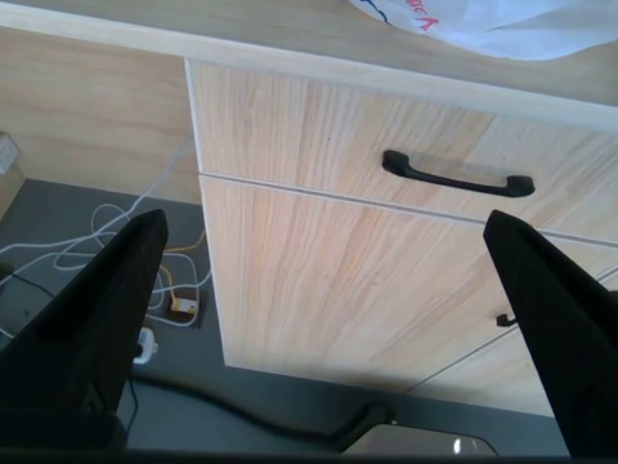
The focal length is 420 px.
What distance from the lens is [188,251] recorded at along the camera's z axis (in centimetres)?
113.7

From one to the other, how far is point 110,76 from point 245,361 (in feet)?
2.172

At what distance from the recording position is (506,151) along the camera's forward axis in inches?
13.54

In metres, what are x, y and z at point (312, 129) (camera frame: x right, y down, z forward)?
(0.002, -0.081, 0.343)

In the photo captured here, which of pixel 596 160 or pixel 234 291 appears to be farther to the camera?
pixel 234 291

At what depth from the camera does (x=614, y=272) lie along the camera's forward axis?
481 mm

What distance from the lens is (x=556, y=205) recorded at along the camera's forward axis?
39.4 centimetres

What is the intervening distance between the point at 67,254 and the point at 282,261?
811mm

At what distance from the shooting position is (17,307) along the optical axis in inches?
40.08

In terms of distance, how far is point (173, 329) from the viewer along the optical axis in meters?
1.051

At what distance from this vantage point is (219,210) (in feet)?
1.483

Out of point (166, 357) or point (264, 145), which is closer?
point (264, 145)

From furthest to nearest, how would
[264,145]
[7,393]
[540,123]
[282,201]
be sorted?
[282,201] > [264,145] > [540,123] > [7,393]

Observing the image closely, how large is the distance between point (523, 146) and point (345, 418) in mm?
847

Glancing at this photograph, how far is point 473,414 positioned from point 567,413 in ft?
3.618

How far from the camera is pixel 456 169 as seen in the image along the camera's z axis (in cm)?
36.7

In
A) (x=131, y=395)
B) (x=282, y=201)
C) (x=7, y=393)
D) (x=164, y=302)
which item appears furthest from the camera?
(x=164, y=302)

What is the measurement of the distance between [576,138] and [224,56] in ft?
0.857

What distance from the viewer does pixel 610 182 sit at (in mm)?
363

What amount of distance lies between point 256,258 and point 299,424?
2.029 ft

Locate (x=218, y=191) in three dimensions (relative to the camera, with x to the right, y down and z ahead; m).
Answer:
(-0.090, -0.040, 0.425)

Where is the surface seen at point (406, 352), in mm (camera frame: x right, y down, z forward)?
(173, 215, 777)

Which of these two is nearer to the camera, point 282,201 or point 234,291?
point 282,201
